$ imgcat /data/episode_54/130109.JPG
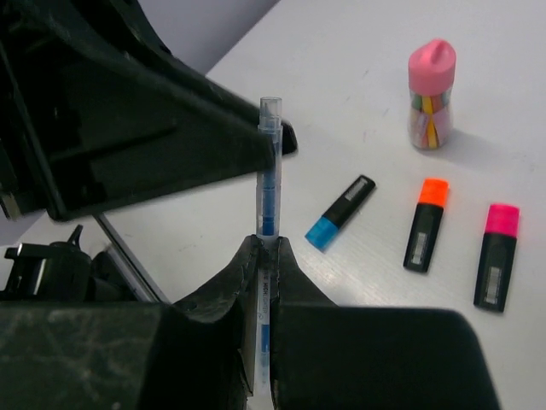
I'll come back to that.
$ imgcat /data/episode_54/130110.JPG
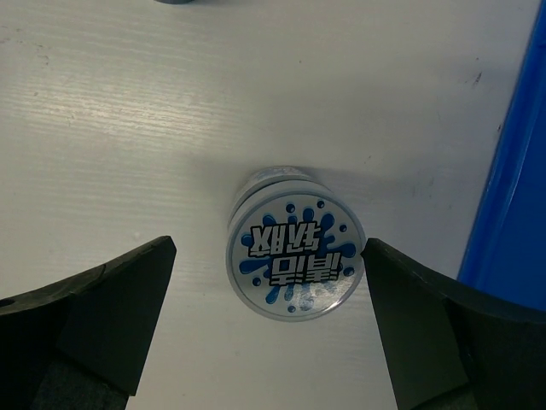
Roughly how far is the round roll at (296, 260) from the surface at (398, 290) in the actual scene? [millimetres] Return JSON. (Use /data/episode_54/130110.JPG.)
{"result_mm": 53}
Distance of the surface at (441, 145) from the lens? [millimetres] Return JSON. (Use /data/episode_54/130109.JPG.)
{"result_mm": 395}
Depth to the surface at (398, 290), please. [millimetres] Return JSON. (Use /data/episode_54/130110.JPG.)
{"result_mm": 106}
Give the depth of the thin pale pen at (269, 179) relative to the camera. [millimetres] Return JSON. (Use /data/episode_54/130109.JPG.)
{"result_mm": 129}
